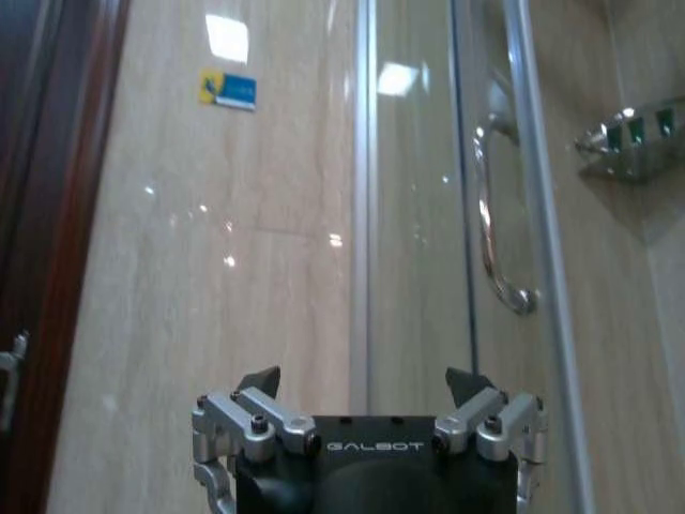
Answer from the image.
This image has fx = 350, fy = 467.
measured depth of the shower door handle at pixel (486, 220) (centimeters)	34.8
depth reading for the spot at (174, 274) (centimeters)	67.3
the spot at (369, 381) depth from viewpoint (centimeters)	68.7
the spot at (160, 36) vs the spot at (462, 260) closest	spot at (462, 260)
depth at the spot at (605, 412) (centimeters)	86.4
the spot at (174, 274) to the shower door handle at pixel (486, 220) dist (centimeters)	57.9
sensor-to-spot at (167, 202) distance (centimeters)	69.9
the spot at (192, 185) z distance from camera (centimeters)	71.8
